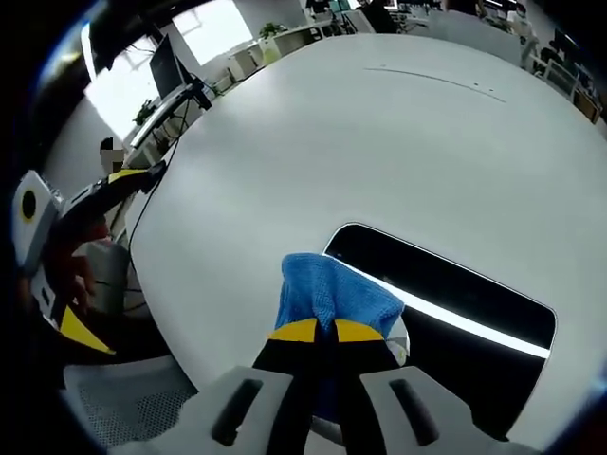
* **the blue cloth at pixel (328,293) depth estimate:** 11.1 cm
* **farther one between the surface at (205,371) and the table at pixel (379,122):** The table at pixel (379,122)
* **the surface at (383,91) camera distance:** 25.7 cm
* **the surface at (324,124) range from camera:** 24.4 cm
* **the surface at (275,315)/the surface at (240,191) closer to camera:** The surface at (275,315)
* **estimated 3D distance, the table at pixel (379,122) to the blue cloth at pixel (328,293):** 21.7 cm
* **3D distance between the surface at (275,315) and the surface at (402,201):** 14.3 cm
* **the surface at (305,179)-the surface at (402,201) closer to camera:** The surface at (402,201)
